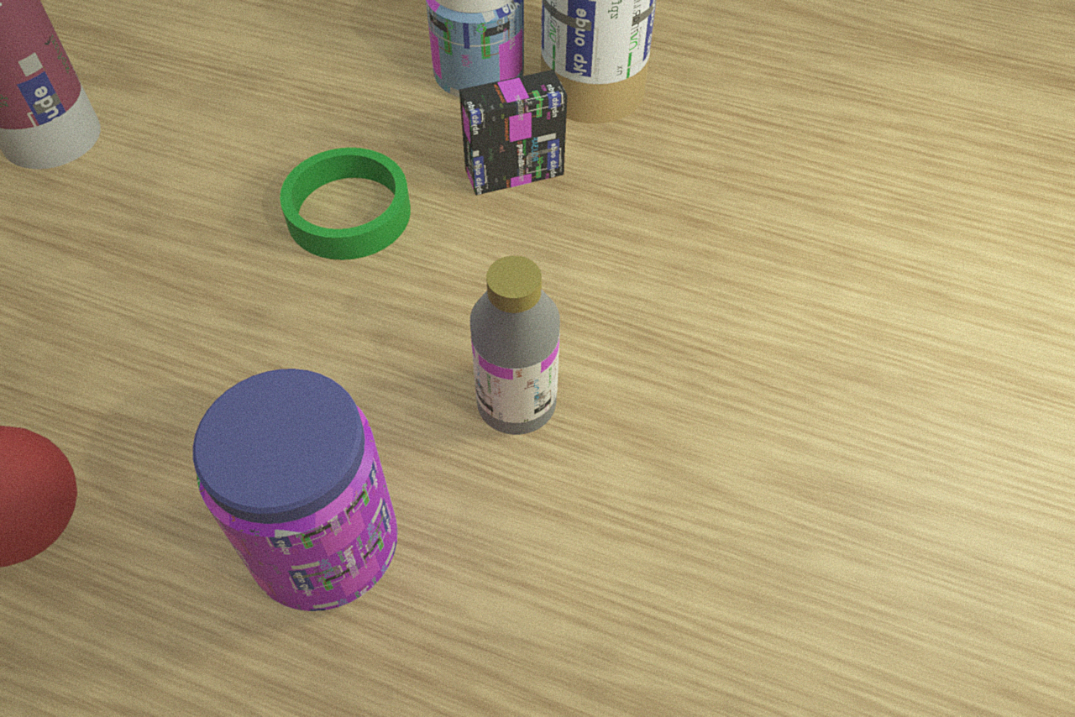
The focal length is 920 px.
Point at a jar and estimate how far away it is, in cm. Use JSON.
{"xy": [297, 487], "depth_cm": 42.2}
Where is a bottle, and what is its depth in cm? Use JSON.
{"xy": [515, 348], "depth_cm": 51.1}
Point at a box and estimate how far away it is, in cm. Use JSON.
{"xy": [514, 131], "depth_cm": 66.6}
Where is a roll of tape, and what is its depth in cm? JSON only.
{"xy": [341, 170], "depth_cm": 70.7}
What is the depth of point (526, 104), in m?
0.649
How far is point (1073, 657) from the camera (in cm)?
50.6
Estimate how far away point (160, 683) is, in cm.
49.4
